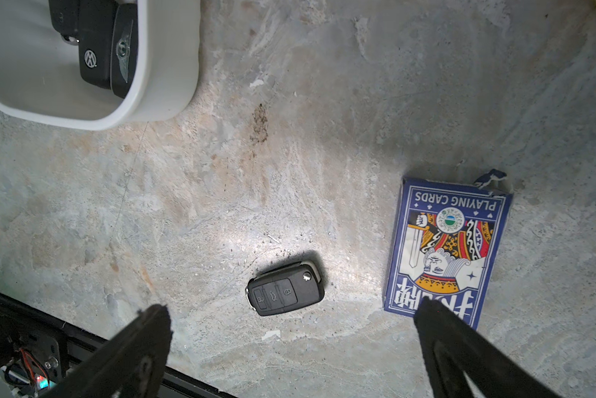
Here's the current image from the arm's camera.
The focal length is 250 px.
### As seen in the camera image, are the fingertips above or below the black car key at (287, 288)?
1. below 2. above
1

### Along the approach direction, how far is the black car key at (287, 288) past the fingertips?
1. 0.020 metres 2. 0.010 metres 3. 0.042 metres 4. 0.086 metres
4

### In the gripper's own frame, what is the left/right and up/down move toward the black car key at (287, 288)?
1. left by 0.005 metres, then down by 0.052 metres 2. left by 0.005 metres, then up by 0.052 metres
1

